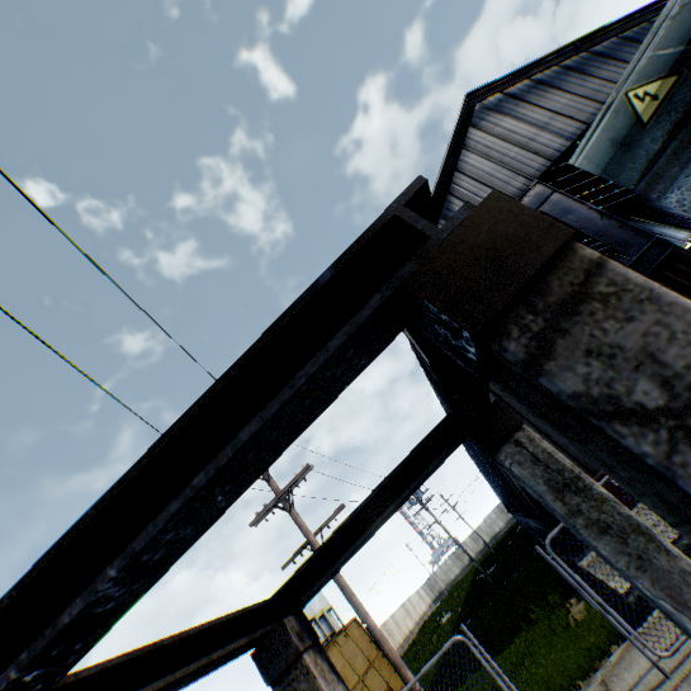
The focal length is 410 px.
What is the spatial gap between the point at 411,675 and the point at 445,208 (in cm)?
1813

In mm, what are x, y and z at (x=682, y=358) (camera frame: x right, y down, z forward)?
(623, 23, 759)

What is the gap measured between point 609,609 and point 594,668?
2987mm

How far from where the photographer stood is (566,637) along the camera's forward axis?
33.3ft

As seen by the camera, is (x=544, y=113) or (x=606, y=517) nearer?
(x=606, y=517)

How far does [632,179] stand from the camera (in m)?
1.79

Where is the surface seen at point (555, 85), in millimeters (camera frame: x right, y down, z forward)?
(10536, -13071, 20436)

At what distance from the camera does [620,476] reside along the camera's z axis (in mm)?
904

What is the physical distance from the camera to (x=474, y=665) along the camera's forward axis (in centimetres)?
1510

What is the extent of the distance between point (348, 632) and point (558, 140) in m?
24.1

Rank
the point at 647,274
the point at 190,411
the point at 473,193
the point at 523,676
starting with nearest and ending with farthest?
the point at 190,411 < the point at 523,676 < the point at 647,274 < the point at 473,193

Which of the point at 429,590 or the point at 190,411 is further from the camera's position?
the point at 429,590

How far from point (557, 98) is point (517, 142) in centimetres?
304

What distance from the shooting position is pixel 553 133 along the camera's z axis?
1949cm

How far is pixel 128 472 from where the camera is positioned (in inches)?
41.8

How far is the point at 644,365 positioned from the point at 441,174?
22.1 m

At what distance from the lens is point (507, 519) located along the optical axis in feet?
230

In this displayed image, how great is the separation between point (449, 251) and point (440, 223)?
20.1 meters

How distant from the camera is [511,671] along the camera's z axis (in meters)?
11.8

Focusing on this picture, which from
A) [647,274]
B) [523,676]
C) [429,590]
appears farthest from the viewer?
[429,590]

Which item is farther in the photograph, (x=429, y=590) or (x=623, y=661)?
(x=429, y=590)

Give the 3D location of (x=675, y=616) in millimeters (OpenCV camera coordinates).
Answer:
(1764, 1453, 2206)

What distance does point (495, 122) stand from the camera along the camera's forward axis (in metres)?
20.9
